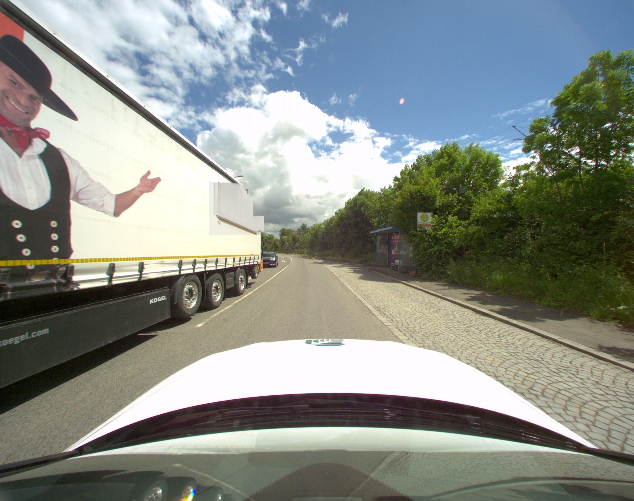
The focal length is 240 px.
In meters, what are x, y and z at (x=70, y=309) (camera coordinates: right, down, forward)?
(-3.33, 0.79, 3.15)

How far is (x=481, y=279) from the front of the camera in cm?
916

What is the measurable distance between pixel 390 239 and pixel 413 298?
38.7 ft

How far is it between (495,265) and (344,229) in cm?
2247

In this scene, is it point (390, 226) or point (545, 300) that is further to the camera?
point (390, 226)

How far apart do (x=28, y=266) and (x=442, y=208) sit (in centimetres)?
1442

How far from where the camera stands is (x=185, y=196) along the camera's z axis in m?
5.10

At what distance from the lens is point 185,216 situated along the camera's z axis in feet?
16.5

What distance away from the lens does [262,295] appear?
8.37m

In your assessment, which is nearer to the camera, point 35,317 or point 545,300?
point 35,317

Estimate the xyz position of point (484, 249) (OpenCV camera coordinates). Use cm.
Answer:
(683, 2, 994)

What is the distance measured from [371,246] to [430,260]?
16.2 metres

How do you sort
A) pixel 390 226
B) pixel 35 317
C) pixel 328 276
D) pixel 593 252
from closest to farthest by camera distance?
pixel 35 317
pixel 593 252
pixel 328 276
pixel 390 226

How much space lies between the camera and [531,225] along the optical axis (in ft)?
31.8

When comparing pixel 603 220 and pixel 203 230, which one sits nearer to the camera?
pixel 203 230

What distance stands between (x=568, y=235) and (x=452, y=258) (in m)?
4.30

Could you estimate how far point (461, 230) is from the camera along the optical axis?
34.2ft

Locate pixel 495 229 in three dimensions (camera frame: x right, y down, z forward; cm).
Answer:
(716, -78, 974)

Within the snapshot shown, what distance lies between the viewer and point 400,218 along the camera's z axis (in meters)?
14.3

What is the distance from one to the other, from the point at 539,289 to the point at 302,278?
967 centimetres

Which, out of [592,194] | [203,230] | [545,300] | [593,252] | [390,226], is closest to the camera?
[203,230]

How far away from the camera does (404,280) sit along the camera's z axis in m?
11.4

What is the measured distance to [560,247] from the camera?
25.0ft
